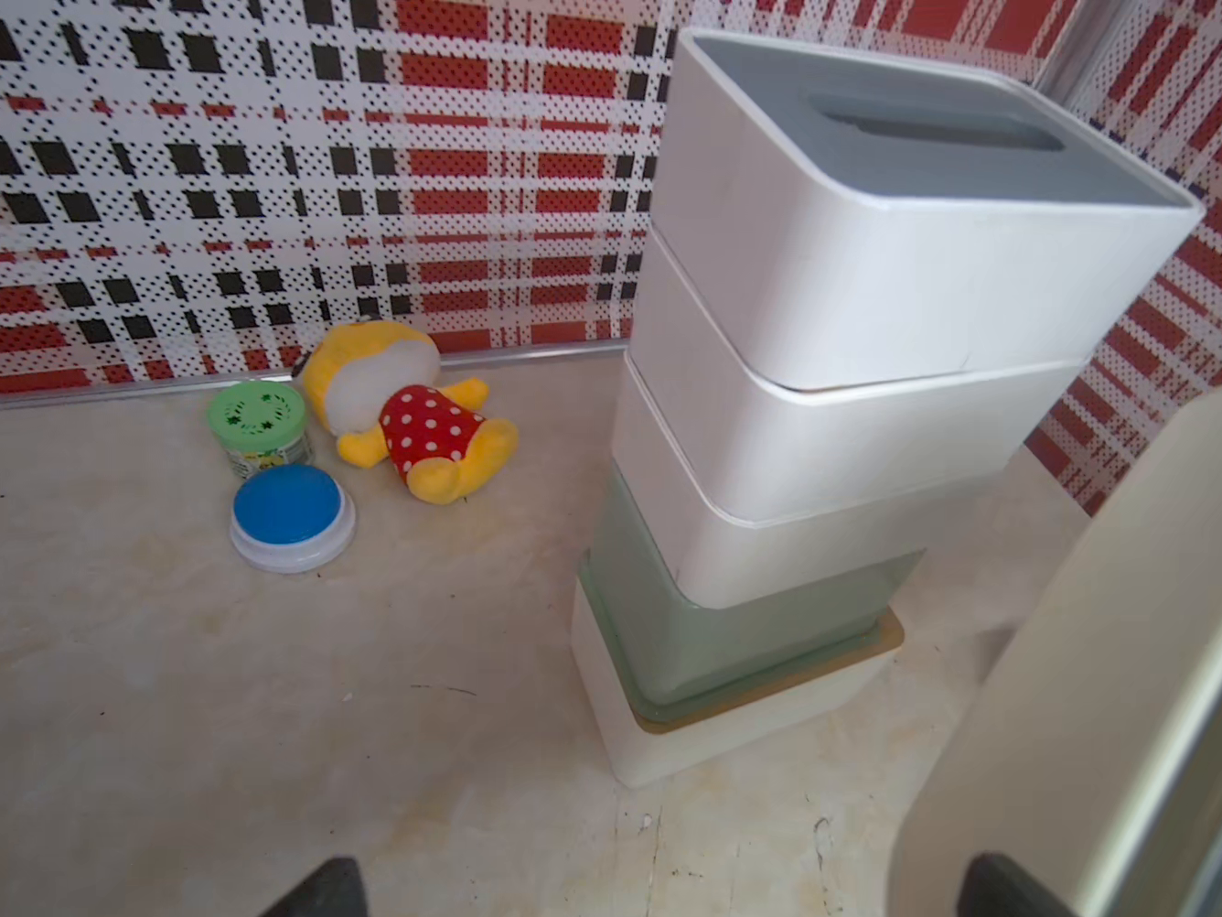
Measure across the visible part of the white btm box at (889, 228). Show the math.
Physical span ≈ 19.1 cm
Endpoints: (655, 195), (1159, 267)
Apparent span = √((1159 - 655)² + (267 - 195)²) = 509 px
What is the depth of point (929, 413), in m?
0.24
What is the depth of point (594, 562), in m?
0.41
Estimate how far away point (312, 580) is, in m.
0.48
